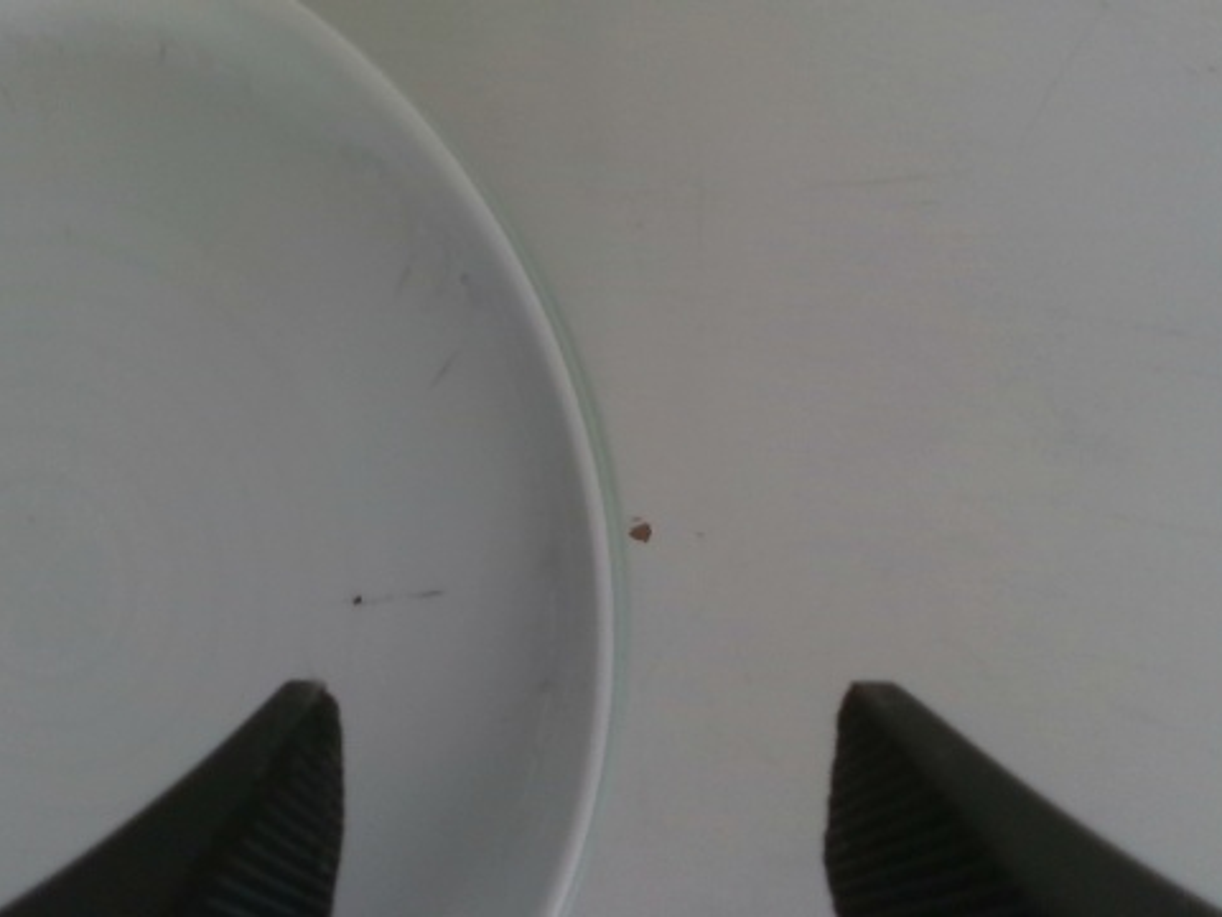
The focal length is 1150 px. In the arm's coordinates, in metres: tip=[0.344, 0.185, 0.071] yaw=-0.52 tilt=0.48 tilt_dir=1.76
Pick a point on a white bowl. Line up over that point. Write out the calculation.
White bowl: at (154, 459)
Where the gripper would land: (683, 675)
Gap right in the picture: about -0.077 m
Gap up in the picture: about 0.031 m
Picture right, in the arm's axes = (cos(yaw), sin(yaw)) = (cos(-0.52), sin(-0.52)) = (0.868, -0.497)
Picture up, in the arm's axes = (-sin(yaw), cos(yaw)) = (0.497, 0.868)
Move = gap right * picture right + gap up * picture up = -0.077 * (0.868, -0.497) + 0.031 * (0.497, 0.868) = (-0.051, 0.065) m
New position = tip + move = (0.344, 0.185) + (-0.051, 0.065) = (0.293, 0.250) m
Length of the move = sqrt((-0.051)^2 + 0.065^2) = 0.083 m
Lined up already (within 0.02 m)? 0.083 >= 0.02, so no
